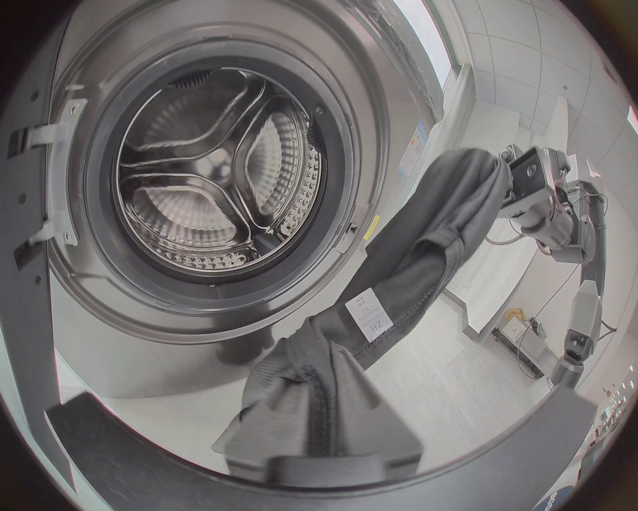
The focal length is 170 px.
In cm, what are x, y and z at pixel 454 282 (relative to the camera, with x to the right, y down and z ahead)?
(186.9, 38.0, 196.8)

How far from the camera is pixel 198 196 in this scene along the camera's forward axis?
35.6 cm

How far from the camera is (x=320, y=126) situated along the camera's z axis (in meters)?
0.196

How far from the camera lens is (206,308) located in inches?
8.03

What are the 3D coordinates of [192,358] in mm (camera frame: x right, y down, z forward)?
(-217, 179, 228)

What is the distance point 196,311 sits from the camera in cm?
19.5

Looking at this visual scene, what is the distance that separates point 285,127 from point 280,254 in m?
0.364

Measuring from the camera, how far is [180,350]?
204mm

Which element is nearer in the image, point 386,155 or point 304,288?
point 386,155

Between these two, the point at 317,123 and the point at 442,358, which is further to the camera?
the point at 442,358

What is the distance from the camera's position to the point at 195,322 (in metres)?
0.205

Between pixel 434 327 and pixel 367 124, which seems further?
pixel 434 327

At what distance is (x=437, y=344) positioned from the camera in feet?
2.986

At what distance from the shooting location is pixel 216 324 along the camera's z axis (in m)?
0.231

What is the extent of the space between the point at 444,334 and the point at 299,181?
1462 millimetres

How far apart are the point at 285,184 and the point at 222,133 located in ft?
0.779

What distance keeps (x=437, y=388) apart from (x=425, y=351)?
250 mm

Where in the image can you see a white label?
[370,313]

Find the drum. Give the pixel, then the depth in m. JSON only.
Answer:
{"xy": [212, 179], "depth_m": 0.352}
